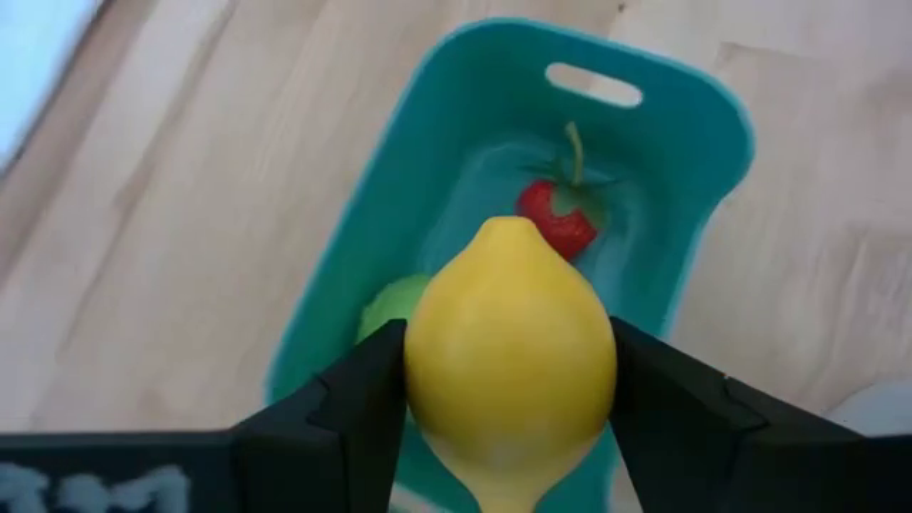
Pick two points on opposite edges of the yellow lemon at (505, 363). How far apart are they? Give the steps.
True size ~ 4.2 cm
Opposite edges: (428, 284), (587, 449)
Size in pixels = sqrt((587 - 428)**2 + (449 - 284)**2) = 229 px
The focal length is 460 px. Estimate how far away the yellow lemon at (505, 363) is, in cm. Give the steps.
Distance = focal length * true size / size in pixels = 460 * 4.2 / 229 = 8.4 cm
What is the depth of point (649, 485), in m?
0.081
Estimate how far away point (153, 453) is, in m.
0.035
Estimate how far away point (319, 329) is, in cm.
14.1
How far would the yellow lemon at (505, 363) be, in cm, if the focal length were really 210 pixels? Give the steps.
Distance = focal length * true size / size in pixels = 210 * 4.2 / 229 = 3.9 cm
